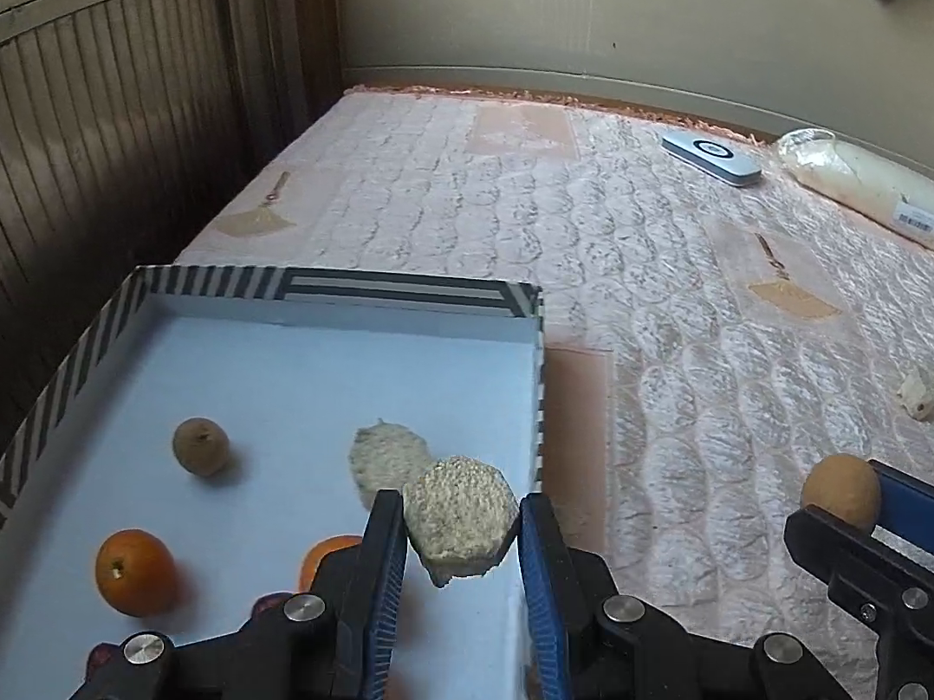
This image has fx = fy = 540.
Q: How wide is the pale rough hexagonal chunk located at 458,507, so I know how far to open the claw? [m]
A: Around 0.025 metres across.
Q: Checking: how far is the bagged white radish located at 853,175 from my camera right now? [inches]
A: Roughly 15.2 inches.
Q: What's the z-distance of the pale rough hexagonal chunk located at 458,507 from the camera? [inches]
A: I'd say 4.5 inches.
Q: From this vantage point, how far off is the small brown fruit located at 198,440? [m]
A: The camera is 0.198 metres from the small brown fruit located at 198,440.
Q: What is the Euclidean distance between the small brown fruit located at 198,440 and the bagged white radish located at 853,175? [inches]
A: The distance is about 22.5 inches.
